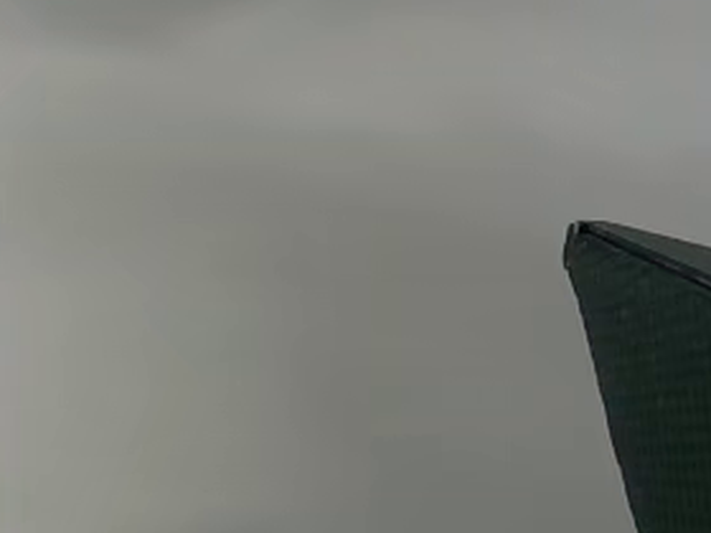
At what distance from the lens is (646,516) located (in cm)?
9.1

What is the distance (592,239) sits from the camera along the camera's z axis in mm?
102

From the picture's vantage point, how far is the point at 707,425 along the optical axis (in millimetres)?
81

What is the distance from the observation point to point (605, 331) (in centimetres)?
10.0
